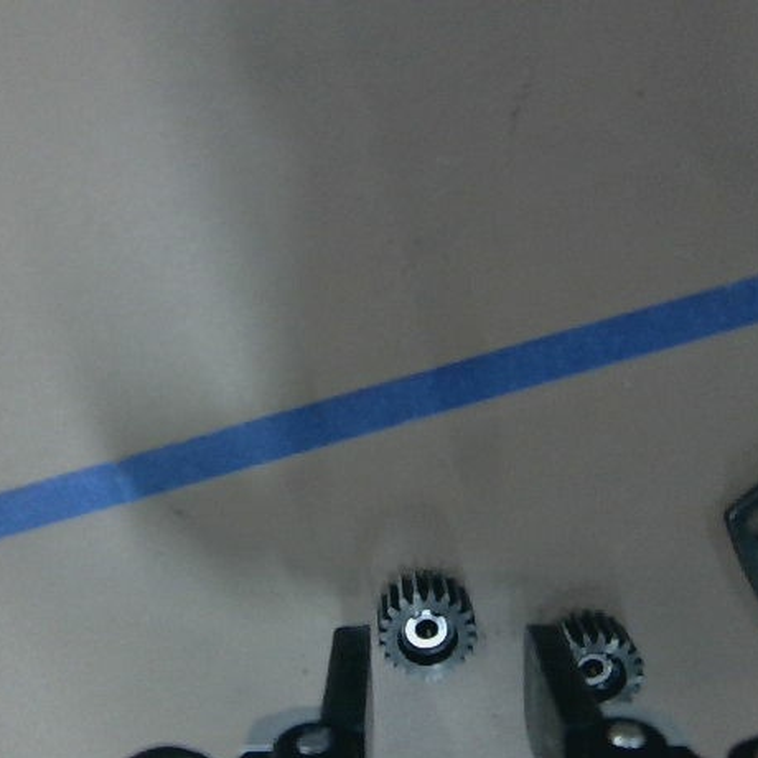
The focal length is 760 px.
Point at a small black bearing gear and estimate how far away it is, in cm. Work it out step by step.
Location: (425, 618)
Edge pixels: (428, 570), (428, 679)
Size in pixels = 679 - 570 = 109 px
Real size ≈ 2.4 cm
Depth = focal length * real size / size in pixels = 760 * 2.4 / 109 = 16.7 cm
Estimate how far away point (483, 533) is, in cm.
17.1
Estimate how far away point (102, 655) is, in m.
0.17
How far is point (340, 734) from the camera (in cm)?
11.5
